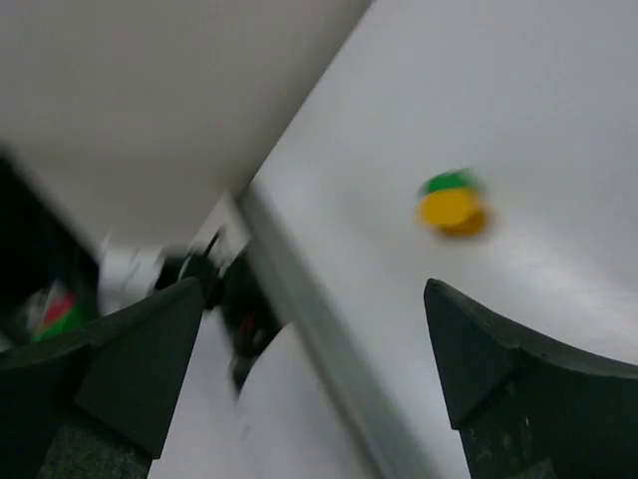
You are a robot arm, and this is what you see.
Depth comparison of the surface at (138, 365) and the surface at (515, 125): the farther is the surface at (515, 125).
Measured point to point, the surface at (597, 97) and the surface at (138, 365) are 0.422 metres apart.
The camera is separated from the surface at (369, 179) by 0.540 metres.
